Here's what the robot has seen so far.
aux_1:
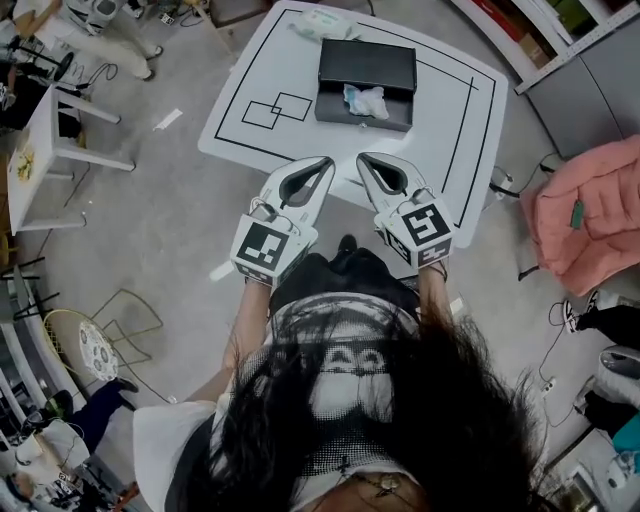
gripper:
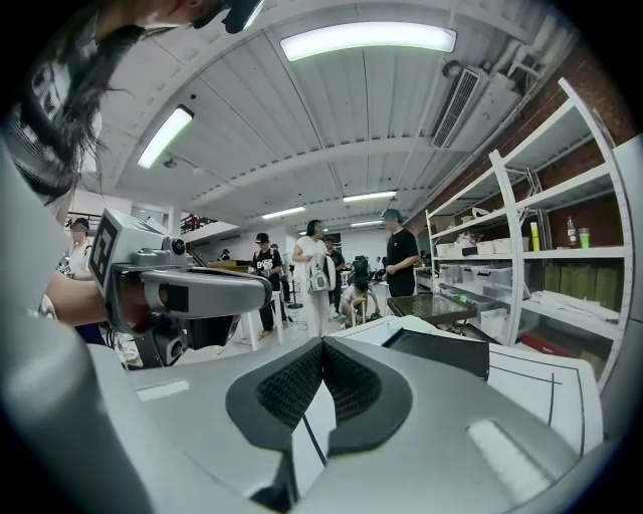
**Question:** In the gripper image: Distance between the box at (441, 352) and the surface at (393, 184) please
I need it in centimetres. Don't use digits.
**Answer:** four hundred six centimetres

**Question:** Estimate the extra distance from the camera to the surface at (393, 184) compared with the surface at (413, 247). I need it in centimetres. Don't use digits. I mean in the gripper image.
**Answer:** one hundred eighty-seven centimetres

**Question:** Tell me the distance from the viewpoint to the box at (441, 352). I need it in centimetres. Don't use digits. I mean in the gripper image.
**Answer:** twenty-seven centimetres

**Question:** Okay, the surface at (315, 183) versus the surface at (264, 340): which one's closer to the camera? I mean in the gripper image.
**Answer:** the surface at (264, 340)

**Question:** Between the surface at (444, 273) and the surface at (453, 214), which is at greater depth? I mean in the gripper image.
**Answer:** the surface at (453, 214)

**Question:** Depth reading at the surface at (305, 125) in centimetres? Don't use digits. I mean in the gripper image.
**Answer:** one hundred sixty-five centimetres

